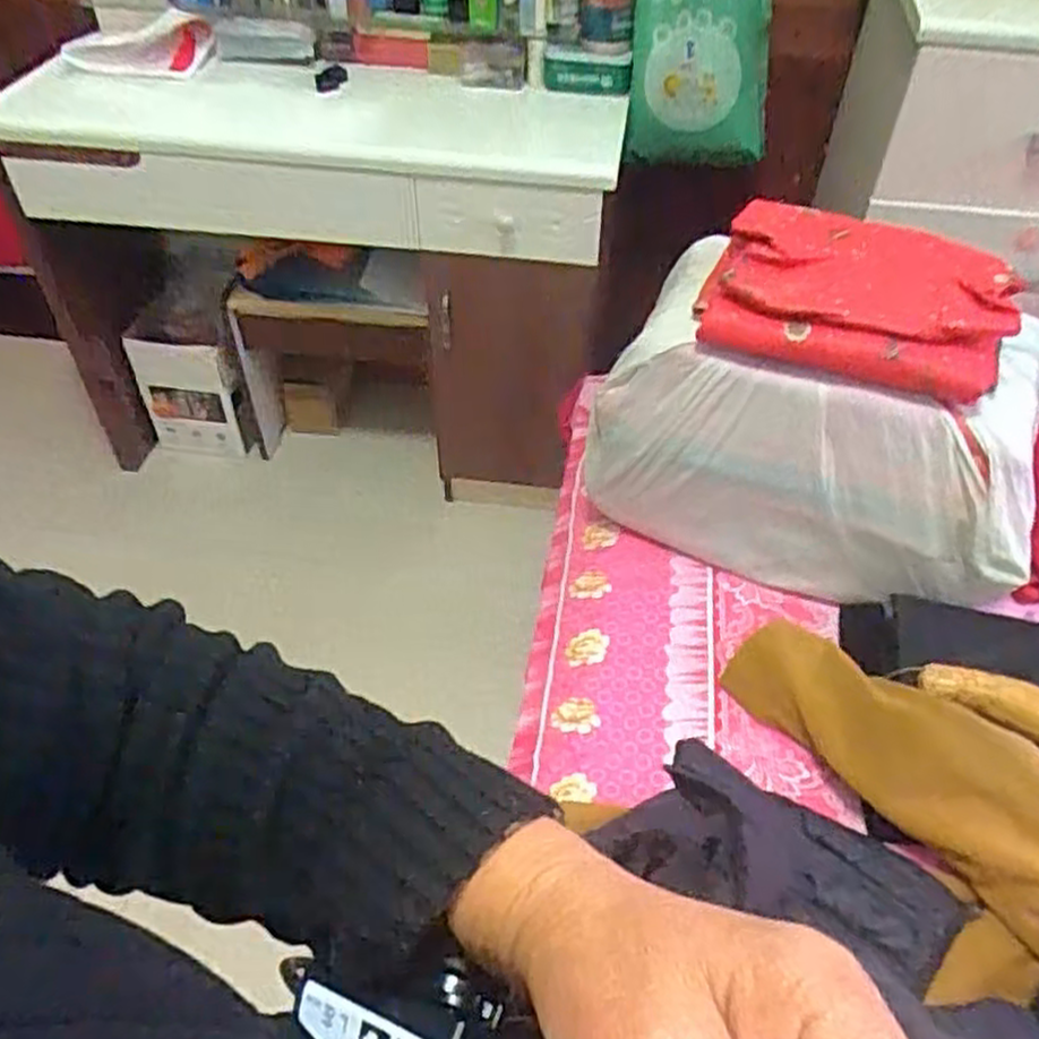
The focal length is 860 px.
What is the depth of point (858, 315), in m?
0.828
